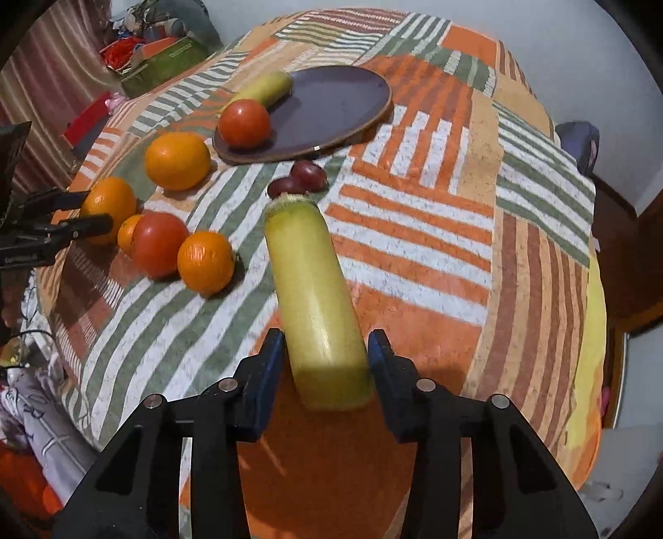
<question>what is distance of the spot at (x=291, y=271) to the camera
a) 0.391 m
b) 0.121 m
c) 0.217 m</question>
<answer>b</answer>
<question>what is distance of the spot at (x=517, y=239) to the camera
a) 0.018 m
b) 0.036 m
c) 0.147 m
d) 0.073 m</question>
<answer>c</answer>
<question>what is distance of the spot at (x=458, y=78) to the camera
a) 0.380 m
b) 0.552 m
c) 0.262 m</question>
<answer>c</answer>
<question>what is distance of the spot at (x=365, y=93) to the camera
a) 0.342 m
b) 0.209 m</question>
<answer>b</answer>
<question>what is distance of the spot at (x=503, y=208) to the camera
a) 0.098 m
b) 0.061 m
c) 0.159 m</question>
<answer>c</answer>
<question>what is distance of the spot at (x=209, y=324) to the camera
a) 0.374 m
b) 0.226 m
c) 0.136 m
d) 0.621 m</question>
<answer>c</answer>
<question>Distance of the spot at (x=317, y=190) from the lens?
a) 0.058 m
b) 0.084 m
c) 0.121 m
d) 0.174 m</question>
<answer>d</answer>
